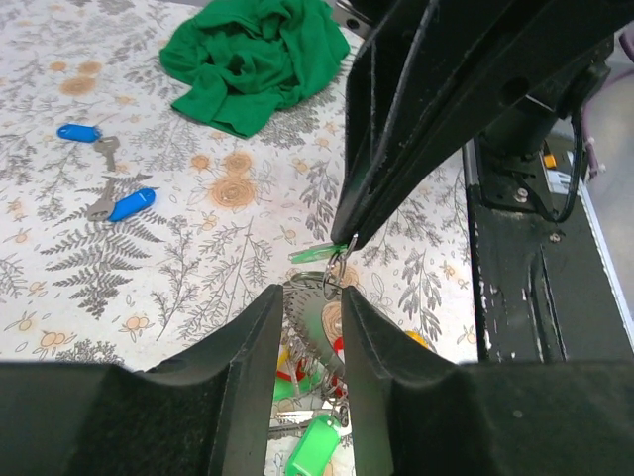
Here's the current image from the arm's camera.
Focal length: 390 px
A laser rangefinder at the camera fires one pulse that strikes both the blue-tagged key seen at <142, 198> and the green tag seen at <309, 460>. Does the reflection off the blue-tagged key seen at <142, 198> come back later? Return JSON.
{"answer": "yes"}
Making a two-panel strip of the blue-tagged key seen at <142, 198> and the green tag seen at <309, 460> arranged as they are in the photo, which panel goes on the left, the blue-tagged key seen at <142, 198> or the green tag seen at <309, 460>? Return JSON.
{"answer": "the blue-tagged key"}
If a vertical line swept across the image from right to left, which would it hit last: the blue-tagged key seen at <142, 198> or the green tag seen at <309, 460>? Return JSON.
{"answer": "the blue-tagged key"}
